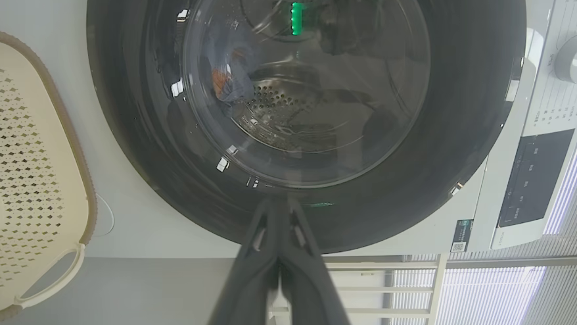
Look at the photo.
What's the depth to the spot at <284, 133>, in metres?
0.44 metres
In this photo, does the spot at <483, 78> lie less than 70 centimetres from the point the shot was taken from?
yes
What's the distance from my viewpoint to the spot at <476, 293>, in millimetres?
764 millimetres
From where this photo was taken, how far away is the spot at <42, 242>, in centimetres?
44 centimetres
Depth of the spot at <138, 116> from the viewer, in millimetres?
397 millimetres
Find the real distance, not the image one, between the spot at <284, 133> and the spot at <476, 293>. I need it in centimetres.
68 centimetres
